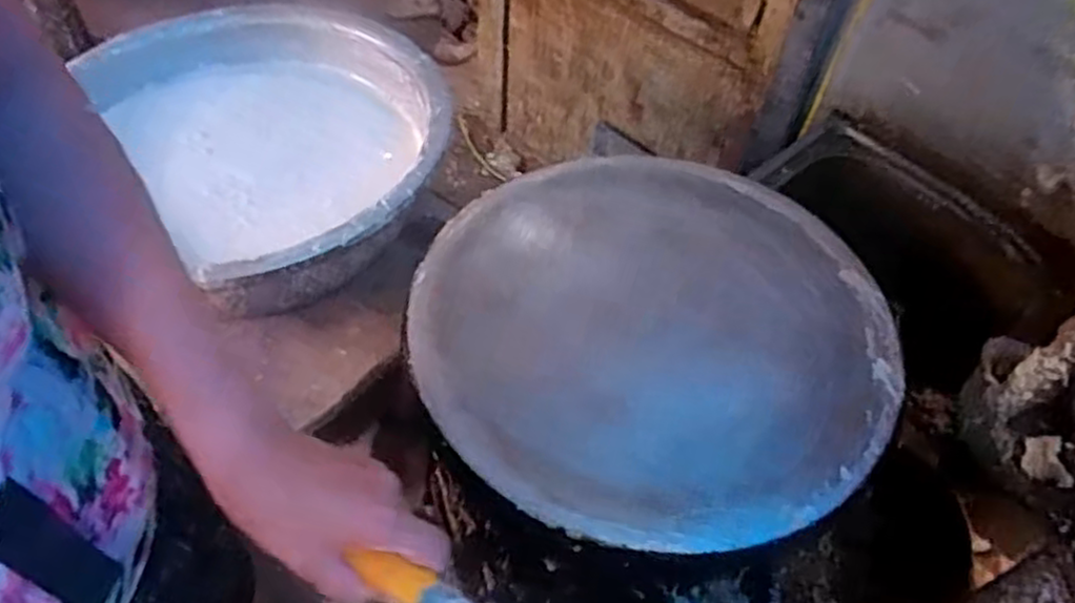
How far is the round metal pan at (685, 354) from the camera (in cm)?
59.6
